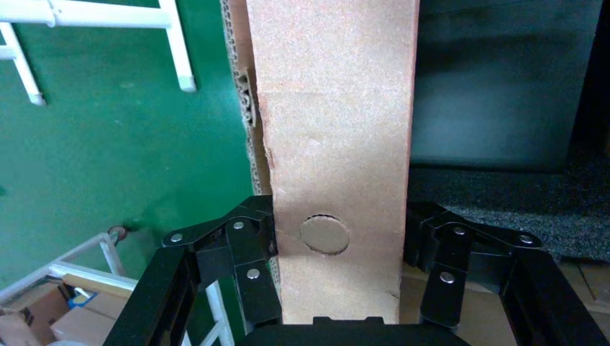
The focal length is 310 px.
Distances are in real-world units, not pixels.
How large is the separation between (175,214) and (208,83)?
0.751 m

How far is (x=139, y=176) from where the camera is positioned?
5.078ft

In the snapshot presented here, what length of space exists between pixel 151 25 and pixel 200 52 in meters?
0.171

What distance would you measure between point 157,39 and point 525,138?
122.7 cm

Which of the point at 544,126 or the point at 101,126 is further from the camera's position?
the point at 101,126

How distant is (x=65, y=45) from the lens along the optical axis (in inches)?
53.36

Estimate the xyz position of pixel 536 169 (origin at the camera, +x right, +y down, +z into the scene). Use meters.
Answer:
(0.267, -0.009, 0.360)

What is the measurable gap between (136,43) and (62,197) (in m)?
1.260

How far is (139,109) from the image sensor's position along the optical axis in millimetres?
1347

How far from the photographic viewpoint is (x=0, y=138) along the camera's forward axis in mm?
1871

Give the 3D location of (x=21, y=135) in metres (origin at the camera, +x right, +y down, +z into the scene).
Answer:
(-1.638, -0.235, 1.785)

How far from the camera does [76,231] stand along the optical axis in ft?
6.603

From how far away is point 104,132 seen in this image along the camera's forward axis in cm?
150.2

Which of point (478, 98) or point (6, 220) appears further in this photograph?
point (6, 220)

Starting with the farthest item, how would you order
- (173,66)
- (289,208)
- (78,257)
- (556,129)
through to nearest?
(78,257) → (173,66) → (556,129) → (289,208)

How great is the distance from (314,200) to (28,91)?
2.067 metres

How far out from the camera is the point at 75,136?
5.258ft

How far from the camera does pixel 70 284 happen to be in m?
1.318

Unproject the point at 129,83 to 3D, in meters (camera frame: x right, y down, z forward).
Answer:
(-0.742, -0.393, 1.305)

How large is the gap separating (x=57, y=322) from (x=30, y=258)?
1814mm

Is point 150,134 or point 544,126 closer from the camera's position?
point 544,126

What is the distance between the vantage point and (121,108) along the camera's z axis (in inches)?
54.59

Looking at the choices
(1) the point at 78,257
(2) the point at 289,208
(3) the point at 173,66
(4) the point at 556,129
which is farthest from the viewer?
(1) the point at 78,257
